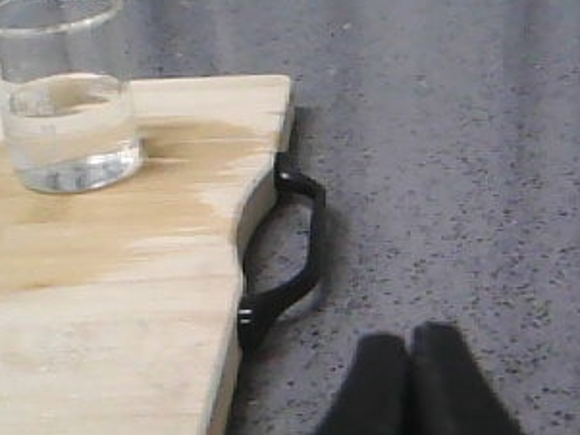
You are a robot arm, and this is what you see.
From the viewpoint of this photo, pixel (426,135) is 0.41 meters away.
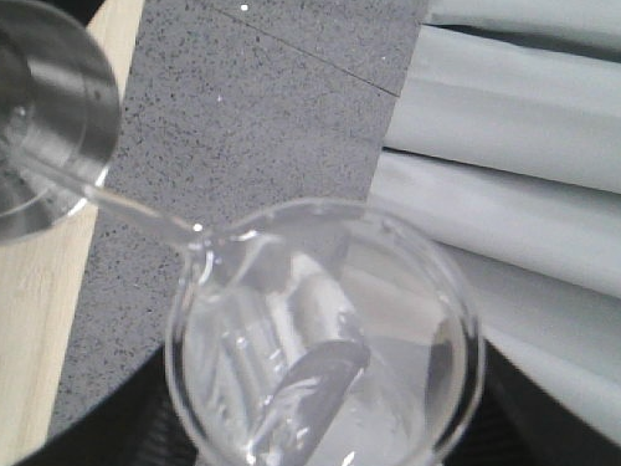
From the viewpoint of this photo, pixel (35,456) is 0.08 meters away.
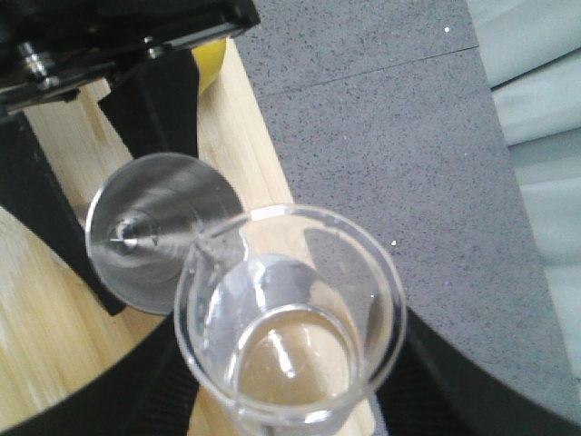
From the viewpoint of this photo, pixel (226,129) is 0.30 meters away.
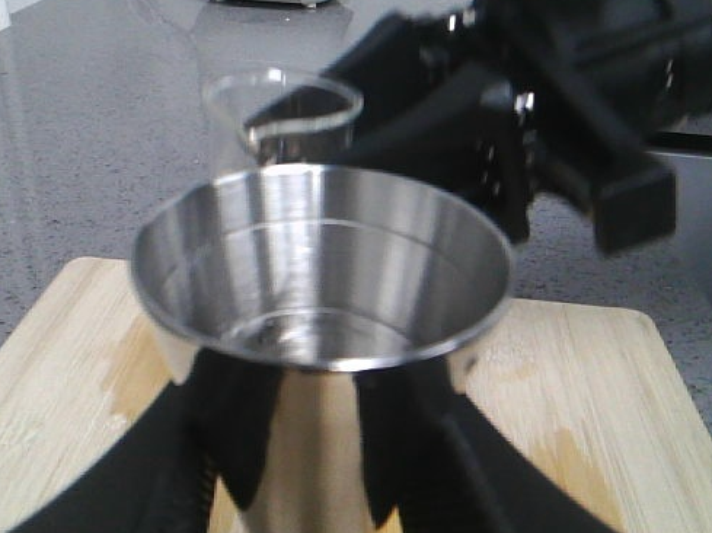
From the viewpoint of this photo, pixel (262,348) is 0.11 meters away.
